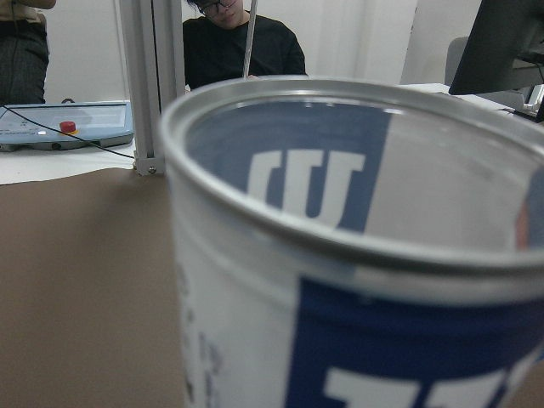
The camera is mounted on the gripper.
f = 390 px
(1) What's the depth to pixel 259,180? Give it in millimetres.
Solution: around 156 millimetres
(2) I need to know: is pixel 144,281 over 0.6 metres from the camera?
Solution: no
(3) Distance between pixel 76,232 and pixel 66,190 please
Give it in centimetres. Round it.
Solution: around 9 centimetres
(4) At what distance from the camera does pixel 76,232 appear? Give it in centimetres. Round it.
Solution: around 40 centimetres
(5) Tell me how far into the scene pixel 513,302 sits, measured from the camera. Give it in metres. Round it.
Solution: around 0.08 metres
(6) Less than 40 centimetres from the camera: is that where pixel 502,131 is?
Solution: yes
